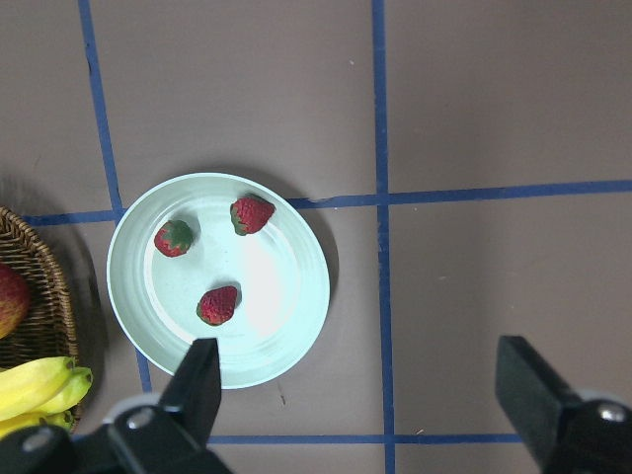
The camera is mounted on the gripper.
- If I'm looking through this camera, how far away is the point at (468, 251)?
- Its depth is about 39.8cm.
- Given the point at (77, 36) and the point at (579, 446), return the one farther from the camera.
- The farther one is the point at (77, 36).
- Depth order question: does the point at (593, 24) come after the point at (486, 394) going away from the camera?
- No
- Taking depth into account, what's the distance between the point at (593, 24) and the point at (486, 394)?
- About 32.3cm apart.
- Could you check if the point at (118, 122) is closer to the camera than 99cm?
- Yes
- For this image, is the point at (140, 197) less than 20cm away from the camera?
- No
- The point at (140, 197) and the point at (579, 446): distance?
- The distance is about 36.7cm.
